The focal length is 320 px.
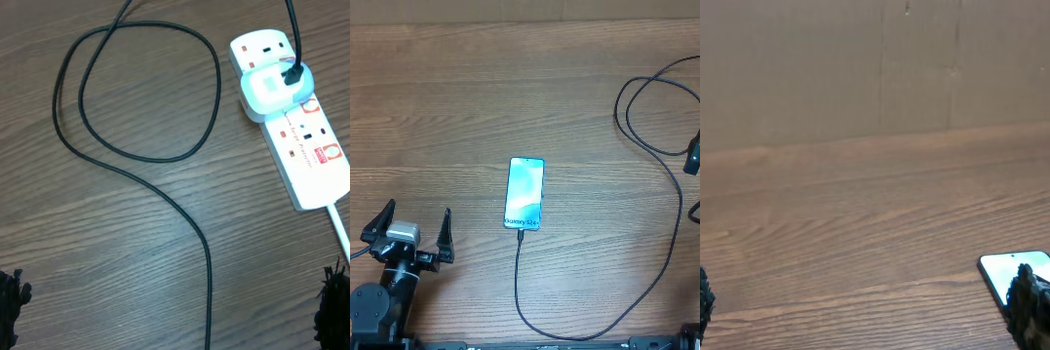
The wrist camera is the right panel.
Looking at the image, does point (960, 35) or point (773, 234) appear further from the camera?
point (960, 35)

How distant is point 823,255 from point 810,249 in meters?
0.018

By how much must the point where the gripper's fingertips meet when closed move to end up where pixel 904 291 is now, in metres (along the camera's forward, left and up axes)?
(0.208, -0.032, -0.077)

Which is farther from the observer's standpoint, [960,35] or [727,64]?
[960,35]

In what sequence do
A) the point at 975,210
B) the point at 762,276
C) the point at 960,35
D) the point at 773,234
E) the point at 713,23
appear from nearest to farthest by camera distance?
the point at 762,276 → the point at 773,234 → the point at 975,210 → the point at 713,23 → the point at 960,35

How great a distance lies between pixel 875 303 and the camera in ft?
0.957

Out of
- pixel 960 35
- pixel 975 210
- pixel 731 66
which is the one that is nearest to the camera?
pixel 975 210

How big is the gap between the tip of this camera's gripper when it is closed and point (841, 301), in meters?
0.215

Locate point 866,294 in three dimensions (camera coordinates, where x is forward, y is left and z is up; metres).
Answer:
(0.298, 0.008, -0.114)

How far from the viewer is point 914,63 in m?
0.594

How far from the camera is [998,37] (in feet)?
1.985

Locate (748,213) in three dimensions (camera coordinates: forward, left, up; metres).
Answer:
(0.412, 0.168, -0.051)

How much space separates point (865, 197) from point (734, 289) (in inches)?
8.04

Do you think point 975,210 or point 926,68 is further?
point 926,68

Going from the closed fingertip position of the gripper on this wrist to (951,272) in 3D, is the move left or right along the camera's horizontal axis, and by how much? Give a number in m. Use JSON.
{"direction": "right", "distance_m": 0.081}

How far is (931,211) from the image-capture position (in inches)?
16.37

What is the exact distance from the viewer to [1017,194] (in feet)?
1.478

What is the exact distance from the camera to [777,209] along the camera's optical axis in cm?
42.1

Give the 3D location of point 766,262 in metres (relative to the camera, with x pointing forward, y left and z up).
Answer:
(0.334, 0.116, -0.094)

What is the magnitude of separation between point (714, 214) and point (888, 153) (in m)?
0.298

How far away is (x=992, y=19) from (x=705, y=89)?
0.533 metres

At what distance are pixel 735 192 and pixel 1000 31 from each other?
55.3cm

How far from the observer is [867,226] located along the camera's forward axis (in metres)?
0.387

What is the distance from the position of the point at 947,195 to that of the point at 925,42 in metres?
0.303

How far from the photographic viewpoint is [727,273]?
320 millimetres

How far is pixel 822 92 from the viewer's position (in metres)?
0.583

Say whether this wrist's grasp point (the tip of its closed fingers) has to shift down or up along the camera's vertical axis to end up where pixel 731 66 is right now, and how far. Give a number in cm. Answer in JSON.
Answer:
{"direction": "up", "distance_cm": 21.9}
